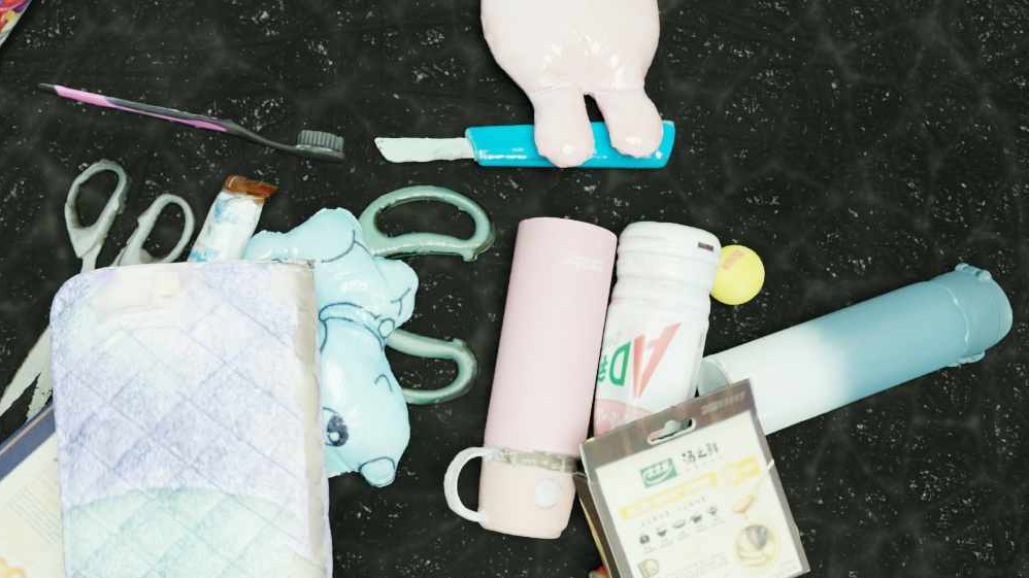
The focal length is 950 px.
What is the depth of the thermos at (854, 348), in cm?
65.0
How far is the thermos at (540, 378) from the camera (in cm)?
60.2
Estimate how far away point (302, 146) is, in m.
0.59
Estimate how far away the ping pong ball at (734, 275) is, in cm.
64.7
